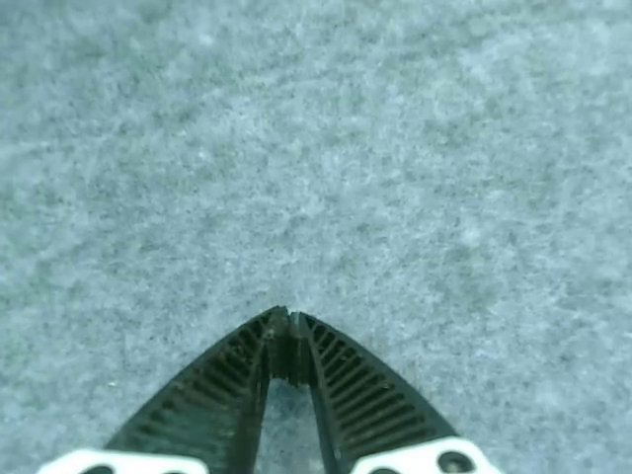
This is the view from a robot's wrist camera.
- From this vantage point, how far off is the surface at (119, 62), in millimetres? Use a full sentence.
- Seen from the camera, the surface at (119, 62) lies at a depth of 136 millimetres.
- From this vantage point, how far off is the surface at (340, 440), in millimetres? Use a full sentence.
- Seen from the camera, the surface at (340, 440) lies at a depth of 80 millimetres.
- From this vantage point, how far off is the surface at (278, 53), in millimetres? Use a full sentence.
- Seen from the camera, the surface at (278, 53) lies at a depth of 133 millimetres.
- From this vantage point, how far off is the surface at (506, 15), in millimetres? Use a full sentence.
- Seen from the camera, the surface at (506, 15) lies at a depth of 129 millimetres.
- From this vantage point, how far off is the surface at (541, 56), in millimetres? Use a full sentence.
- Seen from the camera, the surface at (541, 56) lies at a depth of 127 millimetres.
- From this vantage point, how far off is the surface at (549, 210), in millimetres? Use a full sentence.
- Seen from the camera, the surface at (549, 210) lies at a depth of 125 millimetres.
